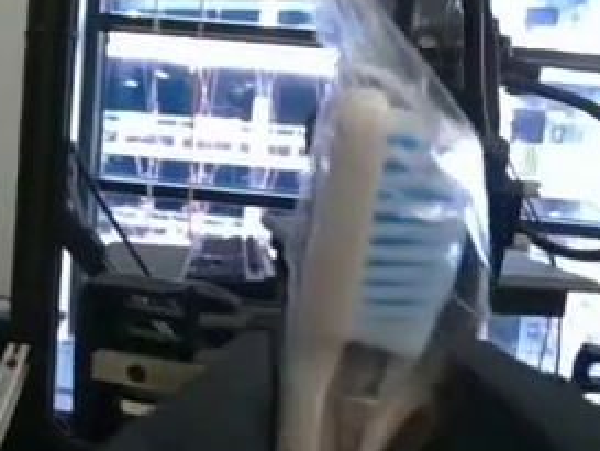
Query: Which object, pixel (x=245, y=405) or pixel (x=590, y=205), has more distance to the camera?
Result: Pixel (x=590, y=205)
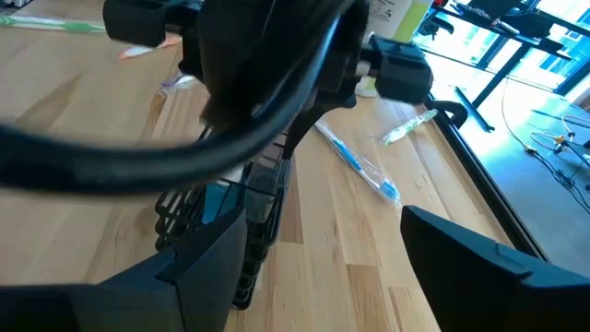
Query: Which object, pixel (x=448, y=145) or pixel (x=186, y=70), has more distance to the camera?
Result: Pixel (x=448, y=145)
